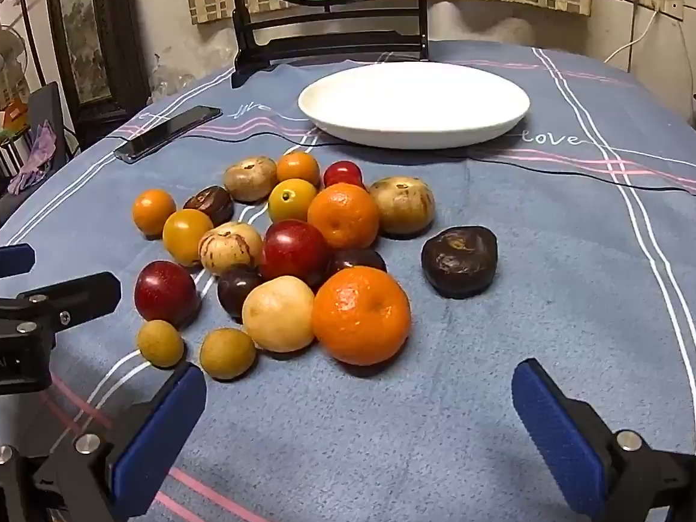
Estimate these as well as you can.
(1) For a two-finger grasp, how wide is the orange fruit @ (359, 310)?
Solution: 4 centimeters
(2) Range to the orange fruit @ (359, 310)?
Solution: 15 centimeters
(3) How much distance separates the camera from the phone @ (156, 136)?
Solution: 43 centimeters
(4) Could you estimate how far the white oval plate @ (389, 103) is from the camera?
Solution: 42 centimeters
